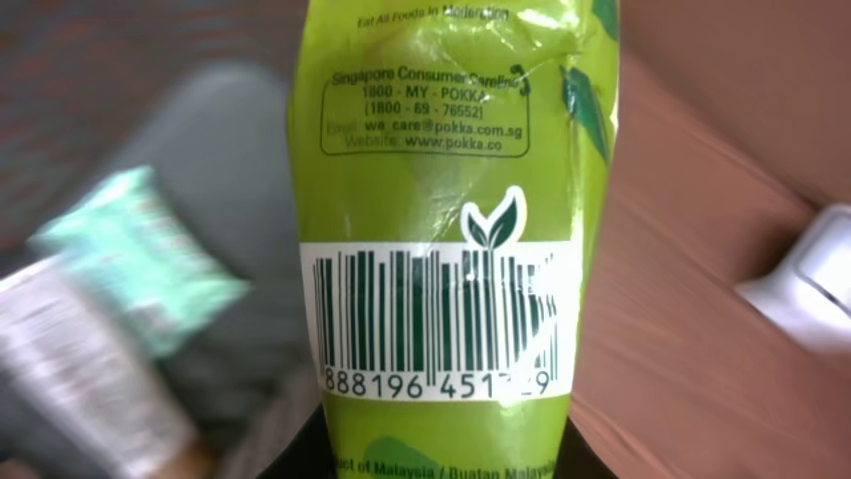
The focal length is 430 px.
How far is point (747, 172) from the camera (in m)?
0.521
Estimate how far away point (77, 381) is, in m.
0.306
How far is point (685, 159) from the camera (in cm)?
50.6
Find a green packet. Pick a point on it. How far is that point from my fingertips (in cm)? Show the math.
Where the fingertips would meet: pixel (422, 393), depth ~ 9.5 cm
Green packet: pixel (454, 107), depth ~ 6.7 cm
Ahead = object depth - fingertip depth = 6.7 - 9.5 = -2.8 cm
Right of the fingertips ~ 0.5 cm
Down from the fingertips ~ -5.4 cm
Total distance = sqrt(ahead**2 + right**2 + down**2) = sqrt((-2.8)**2 + 0.5**2 + (-5.4)**2) = 6.1 cm
